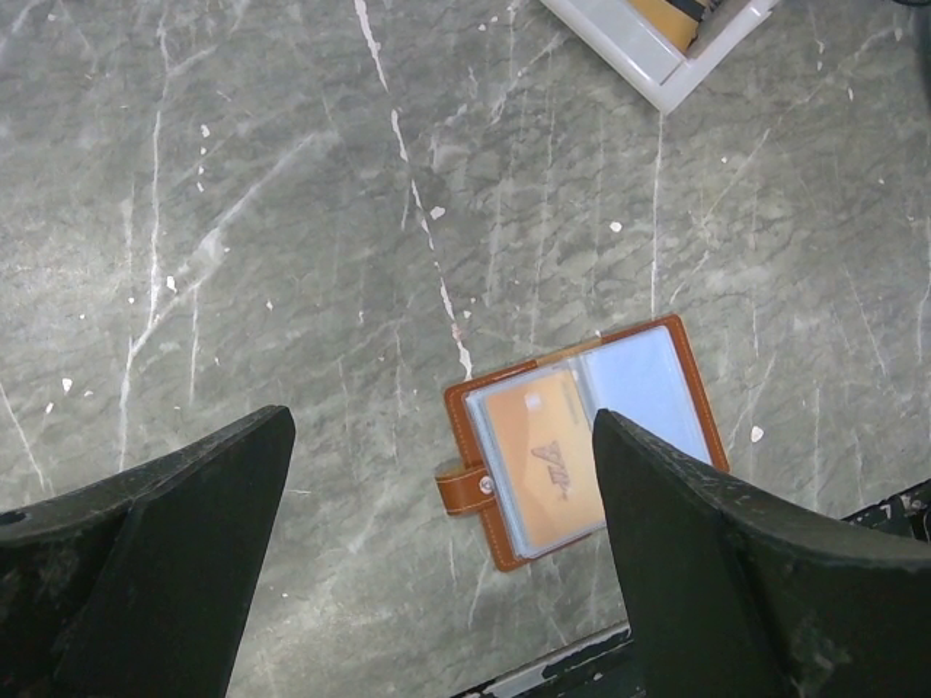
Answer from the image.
Is the separation between the brown card holder at pixel column 467, row 490 and the tool tip below 30 cm? True or false? True.
Is the separation between the orange credit card and the tool tip below 9.1 cm? True or false? False.
